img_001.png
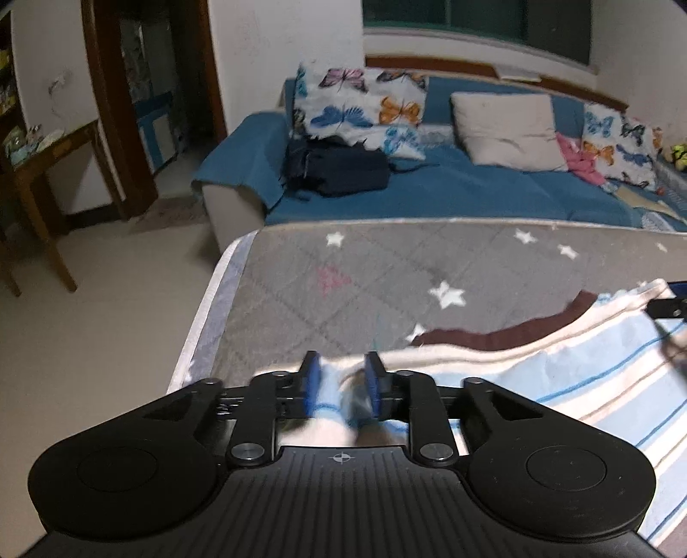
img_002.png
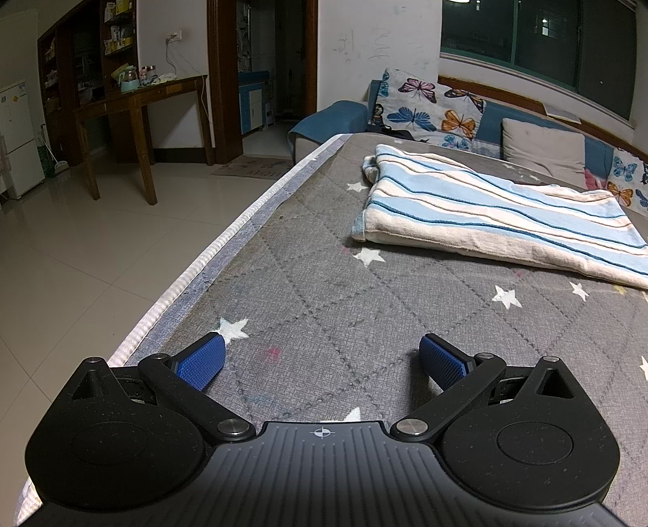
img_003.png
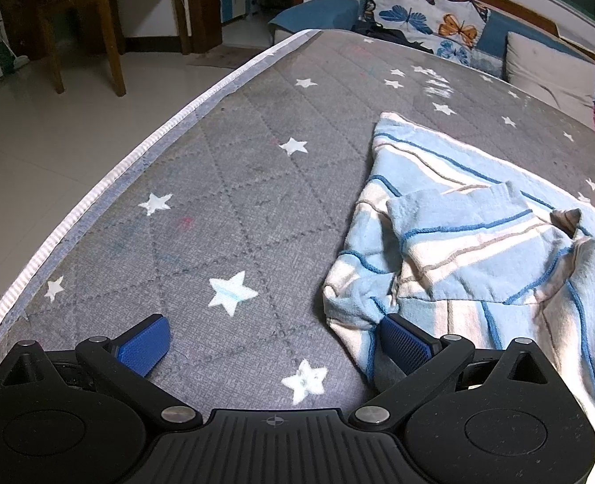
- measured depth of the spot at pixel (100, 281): 16.9 cm.
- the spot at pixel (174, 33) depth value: 209.9 cm.
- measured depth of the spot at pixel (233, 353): 15.0 cm.
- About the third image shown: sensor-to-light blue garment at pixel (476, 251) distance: 17.3 cm.
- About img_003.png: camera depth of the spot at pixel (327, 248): 19.4 cm.
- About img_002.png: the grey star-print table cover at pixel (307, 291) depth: 19.6 cm.
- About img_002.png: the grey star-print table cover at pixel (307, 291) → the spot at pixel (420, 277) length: 8.0 cm.
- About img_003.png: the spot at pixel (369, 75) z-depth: 37.0 cm.
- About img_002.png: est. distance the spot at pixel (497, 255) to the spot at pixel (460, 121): 160.7 cm.
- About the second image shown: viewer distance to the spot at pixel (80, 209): 183.1 cm.
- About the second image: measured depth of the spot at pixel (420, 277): 20.9 cm.
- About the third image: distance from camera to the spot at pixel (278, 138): 26.3 cm.
